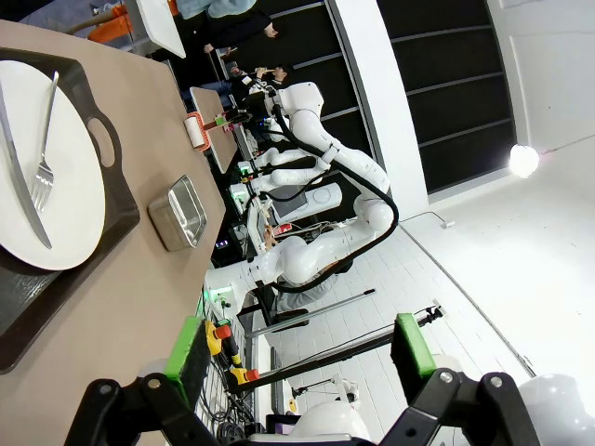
Estimate the camera's range to the lamp at pixel column 522, row 161. I need it in m.

The camera is 2.67 m from the lamp at pixel column 522, row 161.

Give me the range from the camera to point column 550, row 104. I need it in m.

3.94 m from the camera.

Point column 143, row 140 and point column 509, row 35: how much farther off is the second one? I need it in m.

I'd say 3.52 m.

